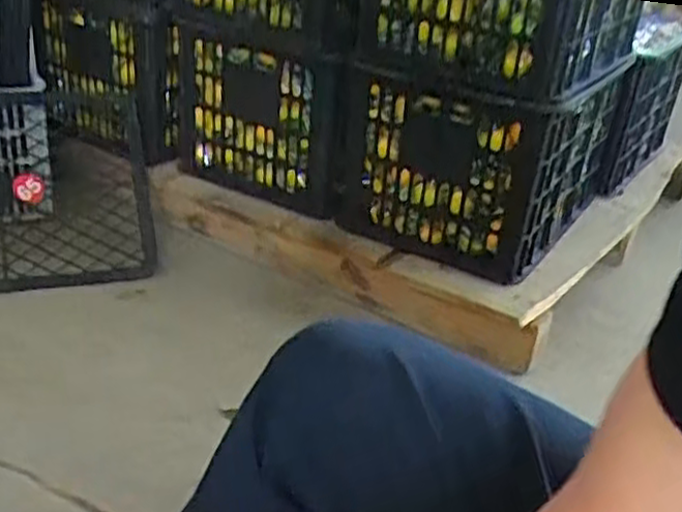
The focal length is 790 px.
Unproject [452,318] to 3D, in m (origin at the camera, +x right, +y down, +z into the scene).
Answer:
(0.179, 0.100, 1.262)

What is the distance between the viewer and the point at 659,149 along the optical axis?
6.910ft

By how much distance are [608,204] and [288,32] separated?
32.82 inches

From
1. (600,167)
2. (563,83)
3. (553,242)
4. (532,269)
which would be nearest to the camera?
(563,83)

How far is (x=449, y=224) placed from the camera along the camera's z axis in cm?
138.6

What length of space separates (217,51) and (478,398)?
1.375m

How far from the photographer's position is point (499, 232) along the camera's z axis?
4.355ft

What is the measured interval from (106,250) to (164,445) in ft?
1.816

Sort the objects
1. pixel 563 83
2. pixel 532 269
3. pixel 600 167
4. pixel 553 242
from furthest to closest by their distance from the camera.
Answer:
1. pixel 600 167
2. pixel 553 242
3. pixel 532 269
4. pixel 563 83

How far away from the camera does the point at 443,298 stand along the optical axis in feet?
4.241

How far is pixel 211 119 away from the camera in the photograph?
169.7 centimetres

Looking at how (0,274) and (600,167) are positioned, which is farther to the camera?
(600,167)

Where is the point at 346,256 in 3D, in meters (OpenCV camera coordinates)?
(0.009, 0.000, 1.425)

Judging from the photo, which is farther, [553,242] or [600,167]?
[600,167]

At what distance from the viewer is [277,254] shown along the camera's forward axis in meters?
1.467

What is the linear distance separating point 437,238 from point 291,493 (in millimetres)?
935

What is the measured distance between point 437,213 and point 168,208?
0.557m

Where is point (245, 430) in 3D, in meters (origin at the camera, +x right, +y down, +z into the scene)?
(-0.066, 0.121, 0.545)

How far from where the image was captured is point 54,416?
42.88 inches

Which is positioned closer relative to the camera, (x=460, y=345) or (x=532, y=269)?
(x=460, y=345)

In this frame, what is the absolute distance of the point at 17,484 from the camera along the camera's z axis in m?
0.981

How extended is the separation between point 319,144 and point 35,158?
56.6 centimetres

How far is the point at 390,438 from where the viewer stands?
50.5cm
